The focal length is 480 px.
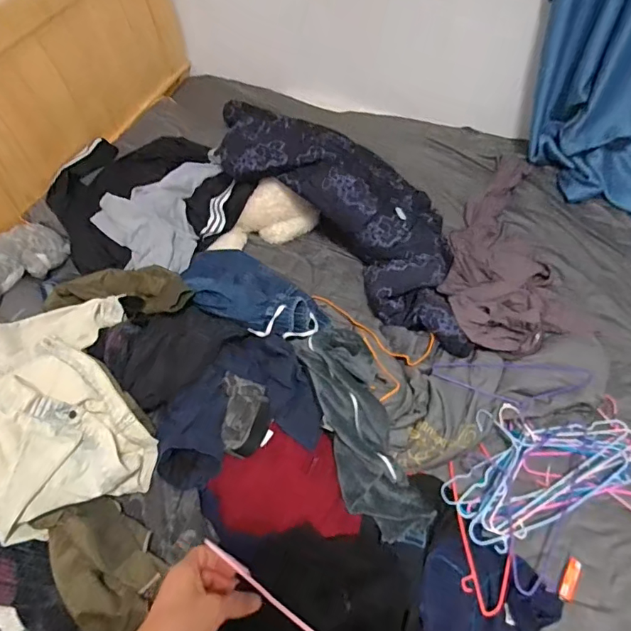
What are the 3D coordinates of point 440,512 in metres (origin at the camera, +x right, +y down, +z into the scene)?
(0.261, 0.412, 0.997)

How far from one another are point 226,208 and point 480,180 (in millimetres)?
842

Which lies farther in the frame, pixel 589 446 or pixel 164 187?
pixel 164 187

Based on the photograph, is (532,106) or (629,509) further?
(532,106)

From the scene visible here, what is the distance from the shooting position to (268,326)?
1.088 m

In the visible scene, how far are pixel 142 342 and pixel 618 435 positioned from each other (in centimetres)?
110.3

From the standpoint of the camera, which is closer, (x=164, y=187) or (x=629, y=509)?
(x=629, y=509)

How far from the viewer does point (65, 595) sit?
0.858m

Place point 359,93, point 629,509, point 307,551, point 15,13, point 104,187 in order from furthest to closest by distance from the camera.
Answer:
1. point 359,93
2. point 104,187
3. point 15,13
4. point 629,509
5. point 307,551

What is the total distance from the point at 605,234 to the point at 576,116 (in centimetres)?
37.0

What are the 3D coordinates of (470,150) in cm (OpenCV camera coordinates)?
(54.2, -57.5, 166.7)

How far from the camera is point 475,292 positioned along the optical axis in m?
1.242

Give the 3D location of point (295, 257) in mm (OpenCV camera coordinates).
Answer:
(-61, -173, 1429)

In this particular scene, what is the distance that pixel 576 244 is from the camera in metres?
1.410

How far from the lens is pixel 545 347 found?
3.903 feet

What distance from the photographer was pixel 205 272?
1.269 meters

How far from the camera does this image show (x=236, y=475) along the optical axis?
1.017 m

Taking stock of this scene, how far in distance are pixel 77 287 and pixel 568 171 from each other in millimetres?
1508

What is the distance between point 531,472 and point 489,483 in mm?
130

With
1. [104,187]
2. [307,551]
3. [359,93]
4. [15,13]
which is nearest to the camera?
[307,551]

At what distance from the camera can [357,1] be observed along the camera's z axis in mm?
2074

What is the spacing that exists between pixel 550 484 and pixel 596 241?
80.3 cm

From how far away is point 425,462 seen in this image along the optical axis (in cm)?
103.5
